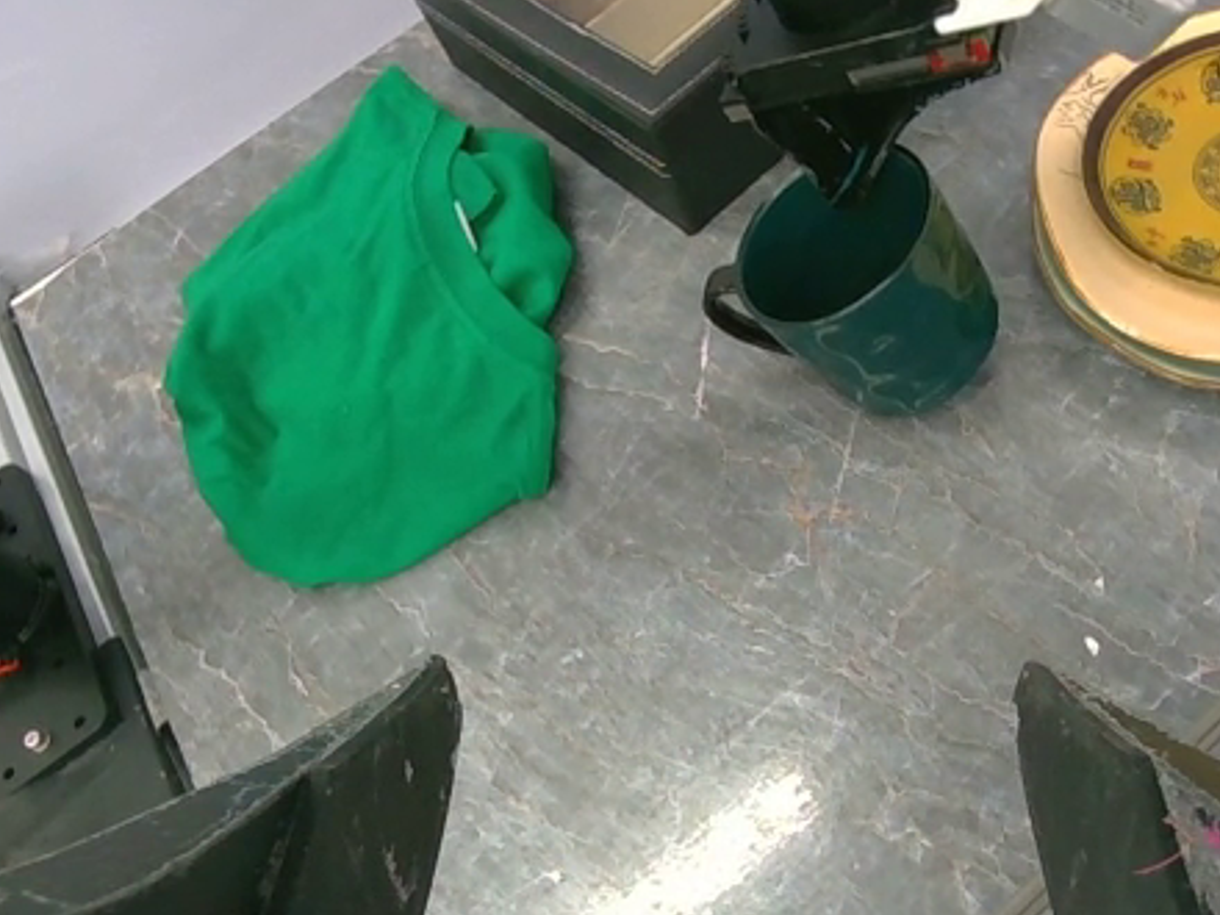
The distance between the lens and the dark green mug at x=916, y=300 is 42.2 centimetres.
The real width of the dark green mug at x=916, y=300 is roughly 11.3 centimetres.
